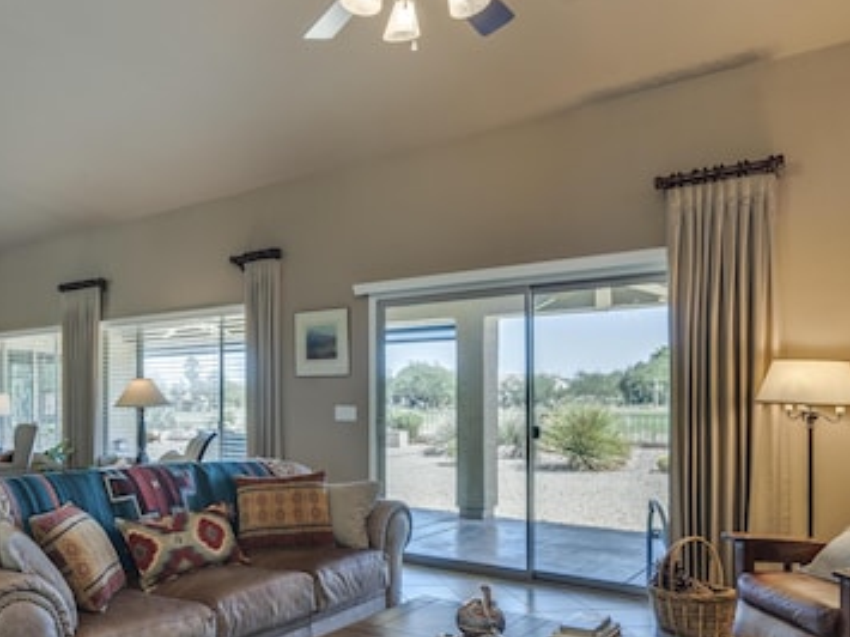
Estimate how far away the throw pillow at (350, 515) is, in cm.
381.2
